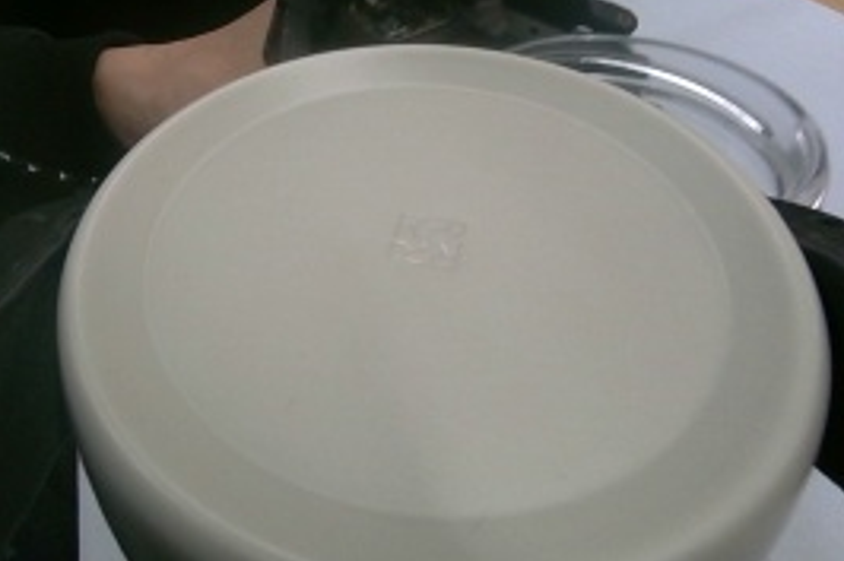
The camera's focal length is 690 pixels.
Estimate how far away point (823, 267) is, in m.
0.07
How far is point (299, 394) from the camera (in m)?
0.06
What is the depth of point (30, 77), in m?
0.27
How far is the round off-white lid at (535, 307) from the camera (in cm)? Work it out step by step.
Physical size ≈ 7.5 cm
Endpoints: (61, 307), (817, 307)
Apparent size = 817 − 61 = 756 px
Distance from the camera = focal length × physical size / apparent size = 690 × 7.5 / 756 = 6.8 cm
